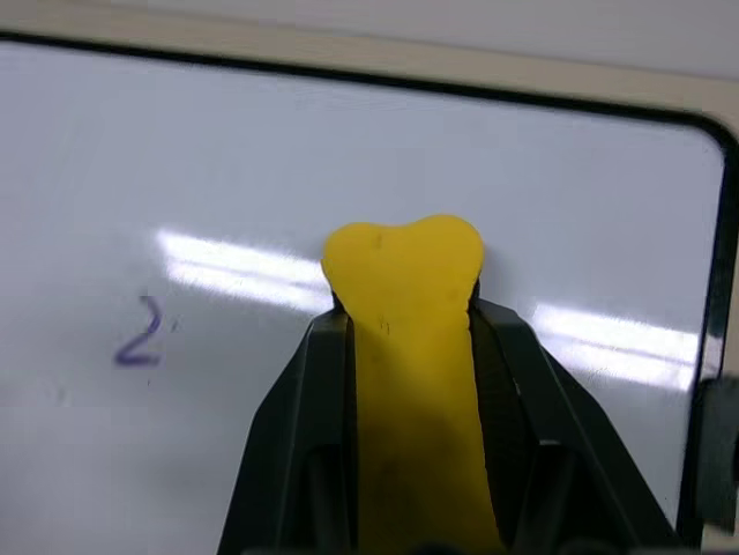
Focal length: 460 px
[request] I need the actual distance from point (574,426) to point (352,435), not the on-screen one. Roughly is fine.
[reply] 33 mm
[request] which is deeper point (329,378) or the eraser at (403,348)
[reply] The eraser at (403,348)
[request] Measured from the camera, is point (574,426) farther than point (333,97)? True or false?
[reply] False
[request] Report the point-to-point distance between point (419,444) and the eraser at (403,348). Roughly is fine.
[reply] 19 mm
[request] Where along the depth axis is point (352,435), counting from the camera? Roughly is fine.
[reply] 73 mm
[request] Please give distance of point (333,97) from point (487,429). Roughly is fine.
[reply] 98 mm
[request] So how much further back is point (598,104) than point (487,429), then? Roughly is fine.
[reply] 38 mm
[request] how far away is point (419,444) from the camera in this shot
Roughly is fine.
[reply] 88 mm
